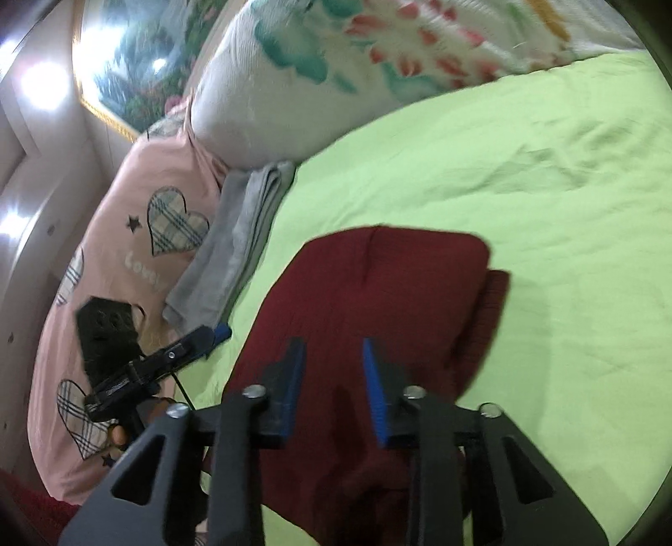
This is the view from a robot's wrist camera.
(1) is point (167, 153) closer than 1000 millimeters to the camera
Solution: Yes
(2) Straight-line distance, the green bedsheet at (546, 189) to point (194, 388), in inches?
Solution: Approx. 26.6 inches
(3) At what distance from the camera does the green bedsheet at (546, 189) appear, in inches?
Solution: Approx. 6.9 inches
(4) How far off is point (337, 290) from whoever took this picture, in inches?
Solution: Approx. 8.7 inches
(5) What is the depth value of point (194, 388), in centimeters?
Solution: Approx. 47.1 centimeters
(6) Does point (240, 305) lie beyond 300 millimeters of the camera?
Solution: Yes
